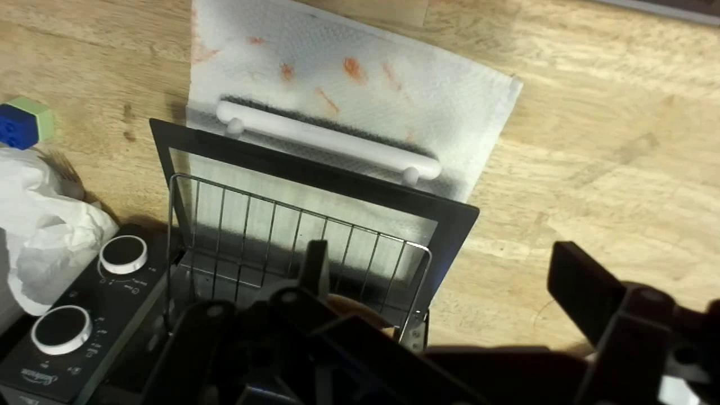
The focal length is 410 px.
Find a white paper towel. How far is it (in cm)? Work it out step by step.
Location: (286, 55)
Endpoints: (192, 50), (498, 135)
Size in the image = √((498 - 192)² + (135 - 50)²) = 318 px
Actual size ≈ 27.5 cm
Distance from the camera = focal length · actual size / size in the image = 410 · 27.5 / 318 = 35.5 cm
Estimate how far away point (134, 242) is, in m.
0.439
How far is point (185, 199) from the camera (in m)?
0.430
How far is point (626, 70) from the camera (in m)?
0.306
